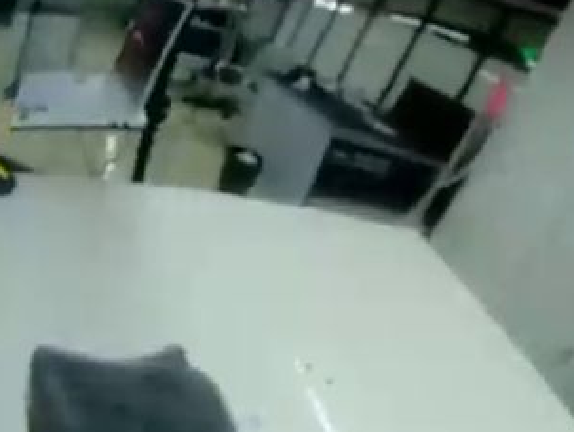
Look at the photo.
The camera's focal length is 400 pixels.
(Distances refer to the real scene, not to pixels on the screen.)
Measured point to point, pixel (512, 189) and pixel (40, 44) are 14 feet apart.
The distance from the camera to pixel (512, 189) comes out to 8 feet.
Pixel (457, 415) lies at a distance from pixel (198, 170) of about 8 feet.
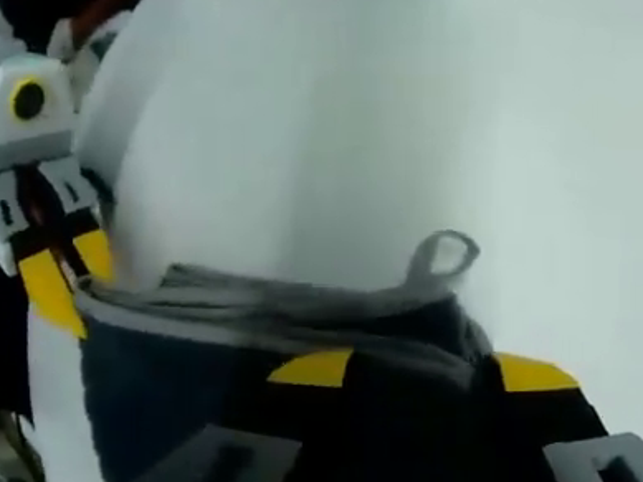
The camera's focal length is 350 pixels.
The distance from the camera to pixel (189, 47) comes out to 1 foot.
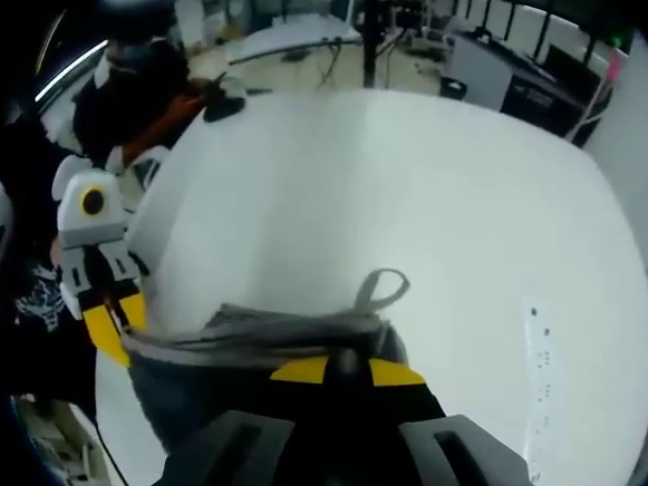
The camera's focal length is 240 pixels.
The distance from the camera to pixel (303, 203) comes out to 1 foot.
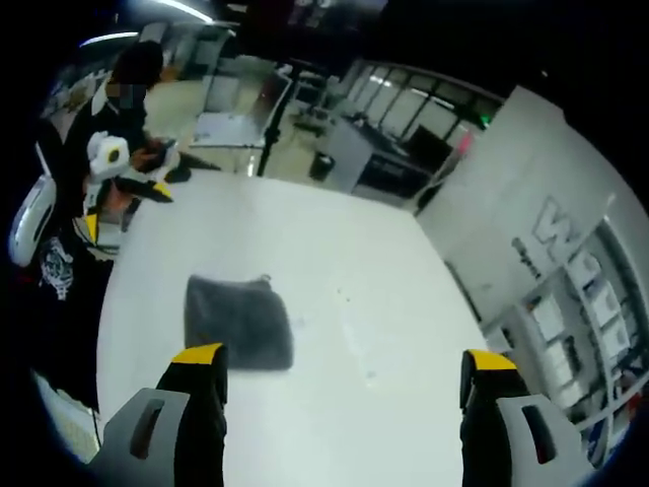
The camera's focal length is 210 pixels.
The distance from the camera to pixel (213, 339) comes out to 1 foot.
